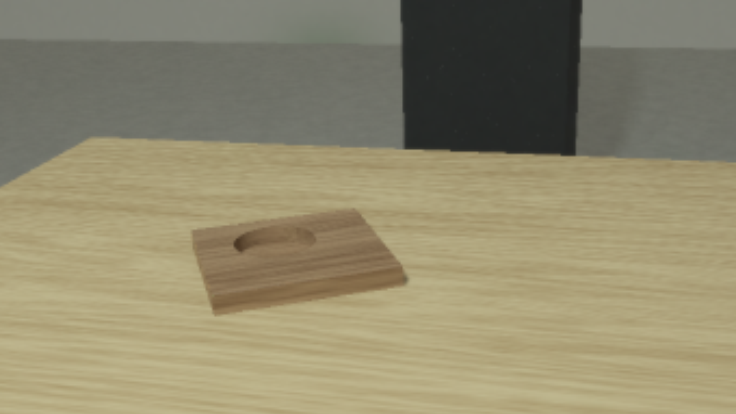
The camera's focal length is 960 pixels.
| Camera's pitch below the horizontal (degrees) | 20 |
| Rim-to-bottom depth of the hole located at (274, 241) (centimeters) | 1 |
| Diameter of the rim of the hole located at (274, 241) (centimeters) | 5 |
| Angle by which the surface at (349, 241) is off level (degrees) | 0 |
